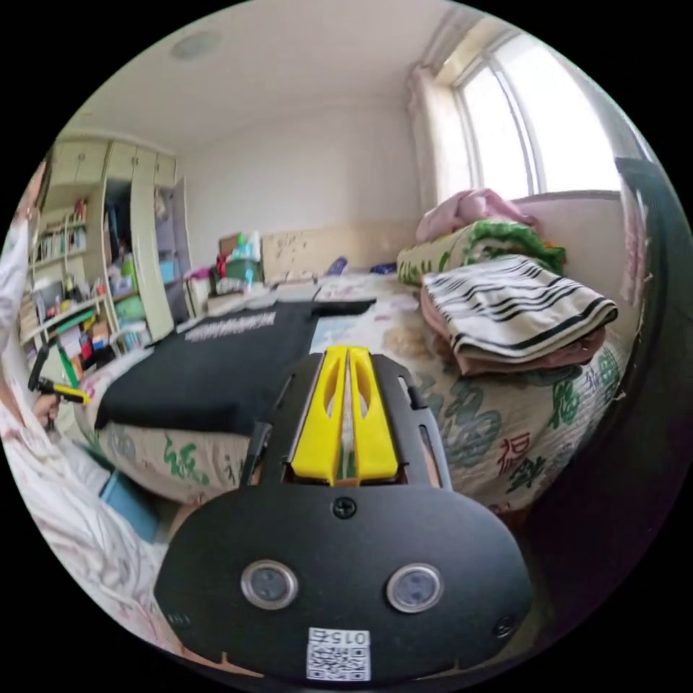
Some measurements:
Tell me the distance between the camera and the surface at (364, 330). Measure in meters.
0.734 meters

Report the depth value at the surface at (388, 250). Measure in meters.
3.194 meters

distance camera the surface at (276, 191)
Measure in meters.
2.715 meters

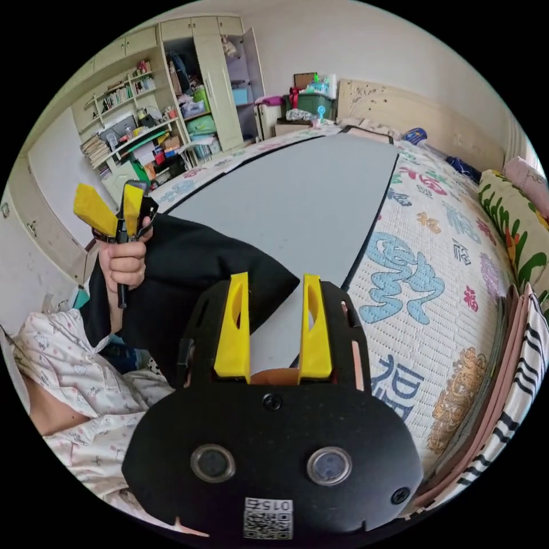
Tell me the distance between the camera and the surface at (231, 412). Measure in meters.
0.041 meters

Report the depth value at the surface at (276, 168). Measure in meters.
0.605 meters

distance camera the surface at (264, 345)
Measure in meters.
0.250 meters

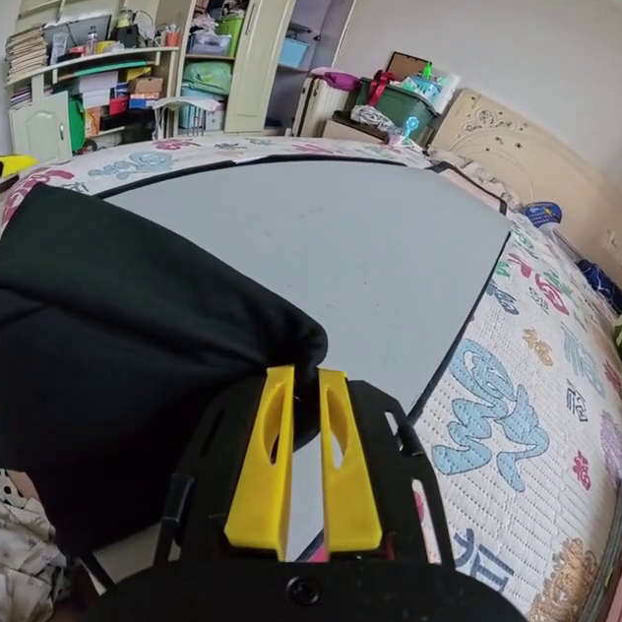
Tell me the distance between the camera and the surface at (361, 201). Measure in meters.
0.684 meters

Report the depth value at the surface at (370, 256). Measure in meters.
0.484 meters

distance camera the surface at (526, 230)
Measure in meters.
1.527 meters

